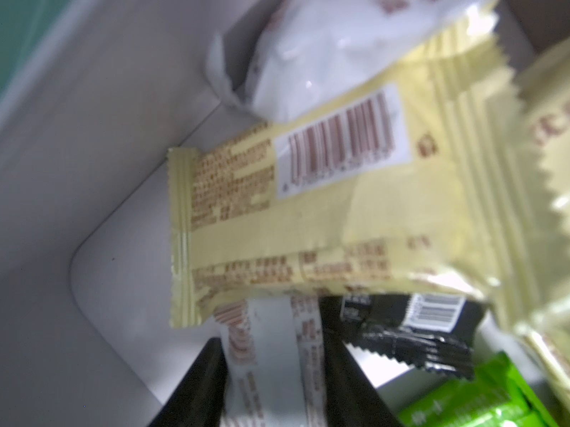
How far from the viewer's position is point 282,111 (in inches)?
2.47

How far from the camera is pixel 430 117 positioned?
2.07 inches

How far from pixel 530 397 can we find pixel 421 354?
0.045m

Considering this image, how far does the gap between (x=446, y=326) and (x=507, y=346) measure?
2.6cm

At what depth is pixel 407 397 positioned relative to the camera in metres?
0.098

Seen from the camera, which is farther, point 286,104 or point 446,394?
point 446,394

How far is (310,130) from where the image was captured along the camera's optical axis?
6.1 centimetres

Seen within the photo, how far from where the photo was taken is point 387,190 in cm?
5.2

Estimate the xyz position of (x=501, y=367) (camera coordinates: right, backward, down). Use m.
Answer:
(0.079, -0.093, 0.053)

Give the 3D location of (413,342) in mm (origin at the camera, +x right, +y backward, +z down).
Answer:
(45, -88, 43)

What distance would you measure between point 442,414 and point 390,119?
0.109 meters

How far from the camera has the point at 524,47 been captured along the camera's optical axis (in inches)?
3.02

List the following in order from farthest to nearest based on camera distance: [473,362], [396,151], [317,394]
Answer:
1. [473,362]
2. [317,394]
3. [396,151]

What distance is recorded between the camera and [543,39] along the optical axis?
75mm

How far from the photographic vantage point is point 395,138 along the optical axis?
53 mm

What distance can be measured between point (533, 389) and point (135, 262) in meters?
0.157

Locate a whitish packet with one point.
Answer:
[269, 388]

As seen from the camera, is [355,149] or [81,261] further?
[81,261]
